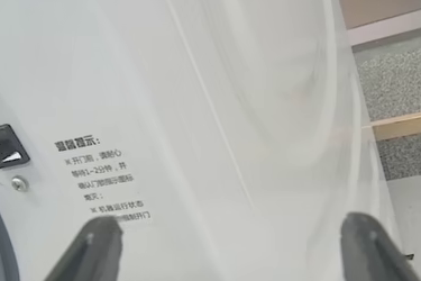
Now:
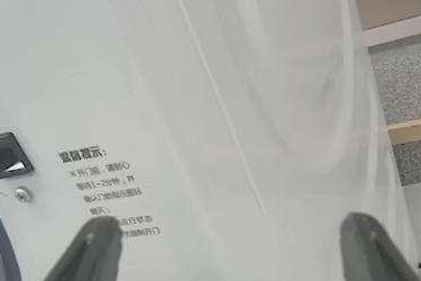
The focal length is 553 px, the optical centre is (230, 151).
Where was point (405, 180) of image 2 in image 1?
[390, 175]
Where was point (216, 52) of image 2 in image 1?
[202, 47]
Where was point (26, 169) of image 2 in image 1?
[22, 159]
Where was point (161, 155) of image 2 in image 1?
[151, 144]
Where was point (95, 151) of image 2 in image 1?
[89, 140]
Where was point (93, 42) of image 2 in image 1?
[87, 37]
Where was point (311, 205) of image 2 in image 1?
[294, 194]
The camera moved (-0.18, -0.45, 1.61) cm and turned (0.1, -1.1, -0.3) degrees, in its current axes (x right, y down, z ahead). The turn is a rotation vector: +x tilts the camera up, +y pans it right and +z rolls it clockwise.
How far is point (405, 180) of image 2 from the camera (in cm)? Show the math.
Same point in image 1: (390, 175)
Lens distortion: small
With the camera's turn undone = (390, 175) rotated by (-0.1, 1.1, 0.3) degrees = (401, 177)
Shift in x = 401 - 405 = -4 px, too small to triangulate
Depth by eye ≈ 90.8 cm
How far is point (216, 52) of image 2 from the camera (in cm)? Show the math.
Same point in image 1: (202, 47)
Lens distortion: small
With the camera's turn undone = (202, 47) rotated by (-0.1, 1.1, 0.3) degrees = (213, 48)
Shift in y = 48 - 52 = -4 px, too small to triangulate
Depth by eye ≈ 25.8 cm
